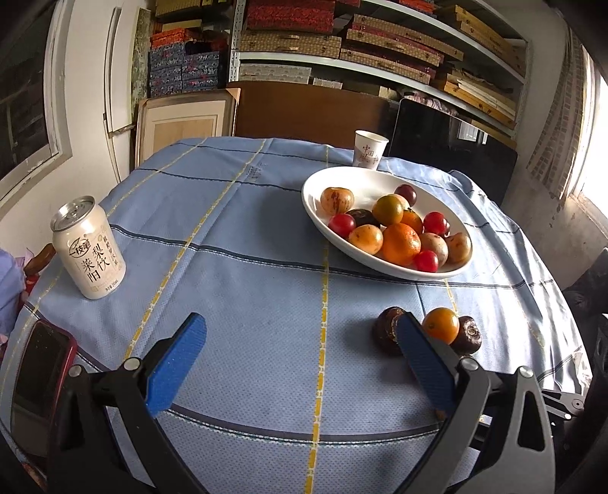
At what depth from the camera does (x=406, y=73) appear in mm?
923

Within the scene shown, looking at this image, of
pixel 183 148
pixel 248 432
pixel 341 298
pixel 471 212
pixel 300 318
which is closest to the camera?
pixel 248 432

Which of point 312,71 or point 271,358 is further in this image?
point 312,71

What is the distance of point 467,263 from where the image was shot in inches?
9.07

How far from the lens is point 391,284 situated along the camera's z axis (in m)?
0.243

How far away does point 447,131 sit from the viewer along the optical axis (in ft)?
3.300

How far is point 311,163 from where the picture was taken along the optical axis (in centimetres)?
47.4

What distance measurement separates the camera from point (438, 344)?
78mm

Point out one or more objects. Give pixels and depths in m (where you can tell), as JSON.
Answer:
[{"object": "tablecloth", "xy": [266, 266], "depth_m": 0.241}, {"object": "bowl", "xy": [315, 212]}, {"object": "window", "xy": [597, 126]}]

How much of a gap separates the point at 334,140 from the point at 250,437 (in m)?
1.329

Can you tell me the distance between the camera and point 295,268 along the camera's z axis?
9.58 inches

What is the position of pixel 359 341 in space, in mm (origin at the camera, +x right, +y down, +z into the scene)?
(51, 79, 188)

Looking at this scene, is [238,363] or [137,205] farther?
[137,205]

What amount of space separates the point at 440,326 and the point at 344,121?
124.2cm

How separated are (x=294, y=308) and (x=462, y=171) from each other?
1.467 m

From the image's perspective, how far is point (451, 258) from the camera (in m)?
0.249

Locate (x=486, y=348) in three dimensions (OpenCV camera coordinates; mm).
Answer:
(210, 110, 184)

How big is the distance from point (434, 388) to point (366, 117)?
1.342 metres
